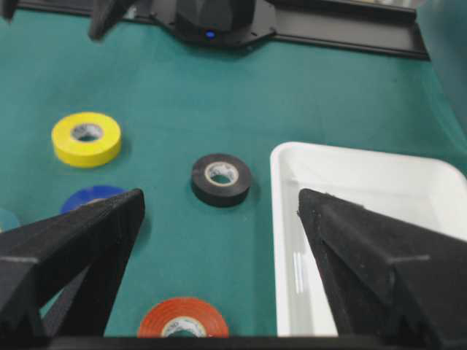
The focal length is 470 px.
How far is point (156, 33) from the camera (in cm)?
73.1
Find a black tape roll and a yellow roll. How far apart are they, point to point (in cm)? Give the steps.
Black tape roll: at (213, 167), depth ≈ 51.2 cm
Yellow roll: at (86, 138), depth ≈ 52.9 cm
Offset in the image plane ≈ 14.6 cm
Depth offset = 52.9 - 51.2 = 1.7 cm
Straight-line distance = √(offset in the image plane² + depth offset²) = √(14.6² + 1.7²) = 14.7 cm
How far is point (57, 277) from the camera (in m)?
0.094
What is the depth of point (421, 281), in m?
0.081
